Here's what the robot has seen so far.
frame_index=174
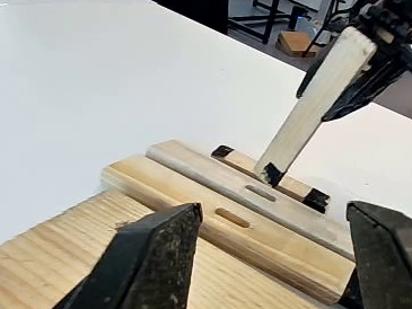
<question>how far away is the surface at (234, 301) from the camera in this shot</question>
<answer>19.6cm</answer>
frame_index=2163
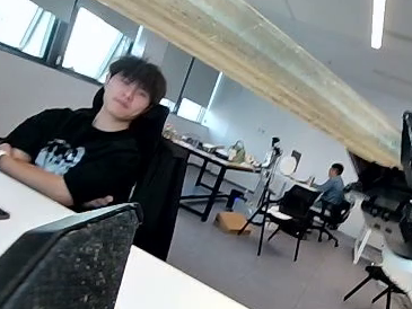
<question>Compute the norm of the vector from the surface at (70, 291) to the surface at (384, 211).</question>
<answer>29.5cm</answer>
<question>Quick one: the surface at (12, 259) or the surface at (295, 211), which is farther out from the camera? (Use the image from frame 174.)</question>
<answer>The surface at (295, 211)</answer>
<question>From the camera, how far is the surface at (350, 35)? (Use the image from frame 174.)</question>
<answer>23.1cm</answer>
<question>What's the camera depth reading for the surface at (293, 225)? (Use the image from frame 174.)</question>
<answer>26.8cm</answer>
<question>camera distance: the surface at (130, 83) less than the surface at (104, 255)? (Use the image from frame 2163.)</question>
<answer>Nope</answer>
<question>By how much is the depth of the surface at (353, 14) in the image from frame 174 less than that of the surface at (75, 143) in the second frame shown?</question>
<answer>89.3cm</answer>
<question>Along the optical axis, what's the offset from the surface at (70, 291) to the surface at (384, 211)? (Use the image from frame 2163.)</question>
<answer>22.4cm</answer>
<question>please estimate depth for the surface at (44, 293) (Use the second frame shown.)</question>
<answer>6.3cm</answer>
